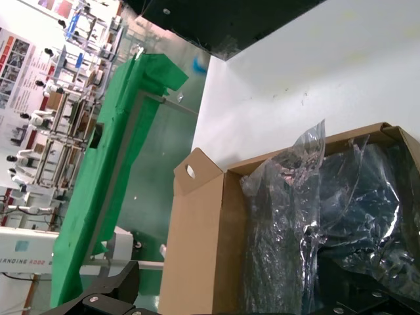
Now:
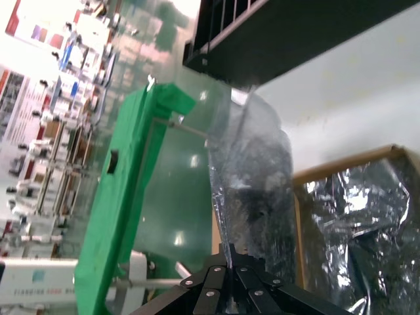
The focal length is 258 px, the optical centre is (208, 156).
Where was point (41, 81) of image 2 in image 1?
[46, 49]
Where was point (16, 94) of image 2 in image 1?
[20, 61]
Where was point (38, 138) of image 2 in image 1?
[41, 108]
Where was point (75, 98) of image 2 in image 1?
[80, 70]
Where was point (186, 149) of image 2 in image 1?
[182, 130]
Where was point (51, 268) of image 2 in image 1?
[35, 239]
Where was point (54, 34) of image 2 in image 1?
[63, 1]
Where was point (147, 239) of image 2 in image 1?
[137, 219]
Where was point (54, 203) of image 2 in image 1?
[53, 175]
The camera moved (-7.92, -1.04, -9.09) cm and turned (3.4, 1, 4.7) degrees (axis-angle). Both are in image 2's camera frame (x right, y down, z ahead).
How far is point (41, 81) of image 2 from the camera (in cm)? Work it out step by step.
In image 1: (46, 49)
Lens distortion: small
With the camera's turn undone = (46, 49) rotated by (-3.4, -1, -4.7) degrees = (36, 79)
Disparity in x = 36 - 41 = -5 px, too small to triangulate
Depth by eye ≈ 657.3 cm
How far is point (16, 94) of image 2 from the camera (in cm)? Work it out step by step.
In image 1: (20, 61)
Lens distortion: small
With the camera's turn undone = (20, 61) rotated by (-3.4, -1, -4.7) degrees = (10, 93)
Disparity in x = 10 - 16 = -6 px, too small to triangulate
Depth by eye ≈ 634.2 cm
